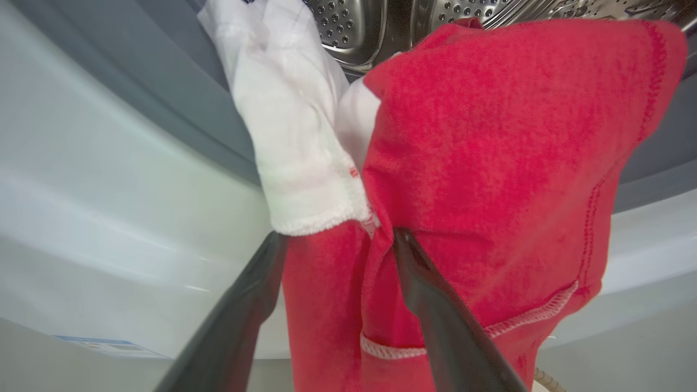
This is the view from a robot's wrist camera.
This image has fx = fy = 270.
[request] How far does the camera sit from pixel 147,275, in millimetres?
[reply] Roughly 150 mm.
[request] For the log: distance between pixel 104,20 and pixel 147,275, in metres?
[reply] Roughly 0.132 m.
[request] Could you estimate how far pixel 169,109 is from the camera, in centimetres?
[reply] Roughly 9.2 cm.
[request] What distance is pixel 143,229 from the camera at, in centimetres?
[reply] Roughly 13.2 cm.
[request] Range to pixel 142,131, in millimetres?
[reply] Roughly 96 mm.
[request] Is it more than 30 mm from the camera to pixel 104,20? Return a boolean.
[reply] True
